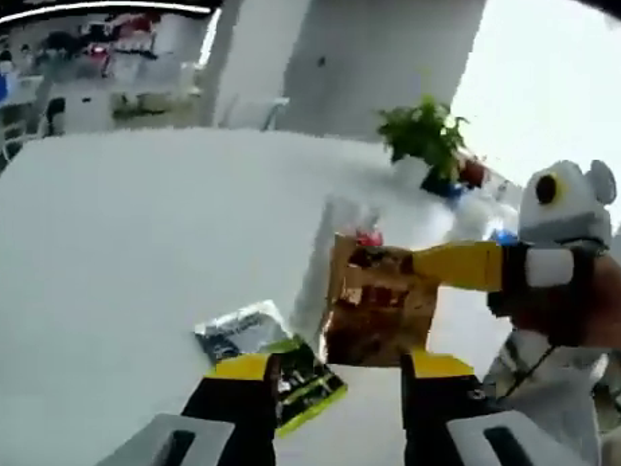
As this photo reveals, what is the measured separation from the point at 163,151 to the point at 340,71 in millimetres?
2672

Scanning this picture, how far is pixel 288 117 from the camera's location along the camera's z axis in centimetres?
342.3

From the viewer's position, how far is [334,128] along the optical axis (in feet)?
9.980

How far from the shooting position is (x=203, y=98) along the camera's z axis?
2540 millimetres

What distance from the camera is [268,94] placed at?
266.6cm

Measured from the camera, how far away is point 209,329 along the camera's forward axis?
31.1 centimetres

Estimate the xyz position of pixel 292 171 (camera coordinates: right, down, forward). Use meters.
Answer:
(-0.056, -0.188, 0.856)

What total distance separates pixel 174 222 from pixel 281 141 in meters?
0.771

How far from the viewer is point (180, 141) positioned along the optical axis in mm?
846

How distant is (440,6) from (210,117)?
2.524 m

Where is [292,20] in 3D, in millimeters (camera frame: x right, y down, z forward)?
(-221, -2094, 2240)

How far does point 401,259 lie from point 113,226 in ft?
1.565

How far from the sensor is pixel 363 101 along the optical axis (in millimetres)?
2708

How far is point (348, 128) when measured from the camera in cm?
291.4

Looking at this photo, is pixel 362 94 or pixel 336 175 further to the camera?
pixel 362 94

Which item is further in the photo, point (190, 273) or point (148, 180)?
point (148, 180)

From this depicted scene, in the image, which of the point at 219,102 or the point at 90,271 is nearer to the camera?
the point at 90,271
